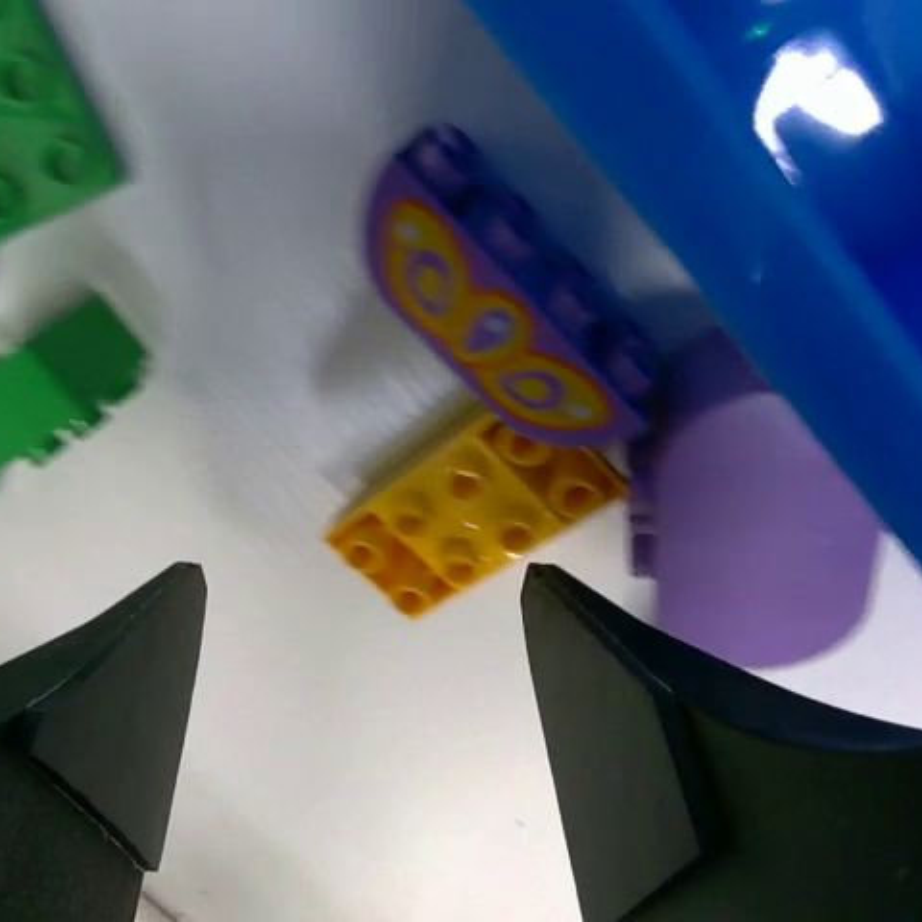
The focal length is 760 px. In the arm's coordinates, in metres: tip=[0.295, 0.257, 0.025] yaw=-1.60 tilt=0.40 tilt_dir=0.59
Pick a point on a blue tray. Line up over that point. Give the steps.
Blue tray: at (836, 269)
Where the gripper would land: (386, 513)
Error right in the picture: about 0.053 m
Error up in the picture: about 0.077 m
Picture right, in the arm's axes = (cos(yaw), sin(yaw)) = (cos(-1.60), sin(-1.60)) = (-0.029, -1.000)
Picture up, in the arm's axes = (-sin(yaw), cos(yaw)) = (1.000, -0.029)
Move = error right * picture right + error up * picture up = 0.053 * (-0.029, -1.000) + 0.077 * (1.000, -0.029) = (0.075, -0.055) m
Target = tip + move = (0.295, 0.257) + (0.075, -0.055) = (0.370, 0.202) m
Length of the move = sqrt(0.075^2 + (-0.055)^2) = 0.093 m
Lined up already (within 0.02 m)? 0.093 >= 0.02, so no
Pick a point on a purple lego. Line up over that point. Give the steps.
Purple lego: at (465, 264)
Where the gripper would land: (386, 513)
Error right in the picture: about 0.016 m
Error up in the picture: about 0.061 m
Picture right, in the arm's axes = (cos(yaw), sin(yaw)) = (cos(-1.60), sin(-1.60)) = (-0.029, -1.000)
Picture up, in the arm's axes = (-sin(yaw), cos(yaw)) = (1.000, -0.029)
Move = error right * picture right + error up * picture up = 0.016 * (-0.029, -1.000) + 0.061 * (1.000, -0.029) = (0.061, -0.018) m
Target = tip + move = (0.295, 0.257) + (0.061, -0.018) = (0.356, 0.239) m
Length of the move = sqrt(0.061^2 + (-0.018)^2) = 0.064 m
Lined up already (within 0.02 m)? 0.064 >= 0.02, so no
